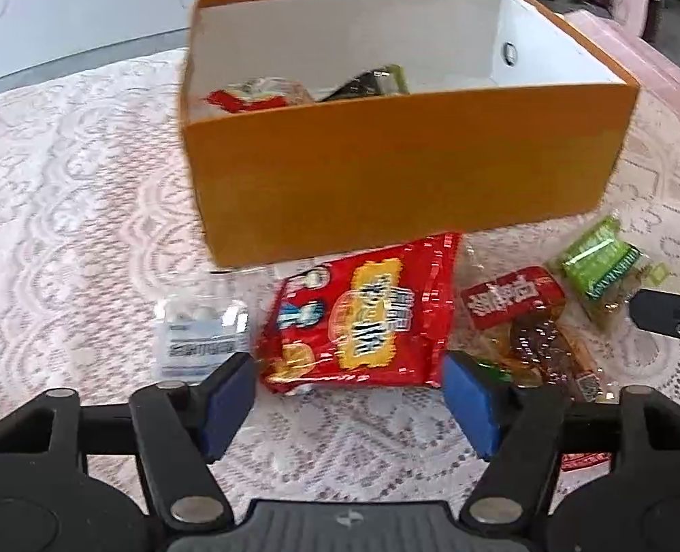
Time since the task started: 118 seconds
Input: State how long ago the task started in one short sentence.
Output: The task started 118 seconds ago.
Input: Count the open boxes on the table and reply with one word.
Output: One
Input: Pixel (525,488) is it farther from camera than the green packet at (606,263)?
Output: no
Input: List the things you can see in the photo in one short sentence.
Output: An open orange box and several snack packets sit on a lace tablecloth in front of a black gripper with blue pads.
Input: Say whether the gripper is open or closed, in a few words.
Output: The gripper is open.
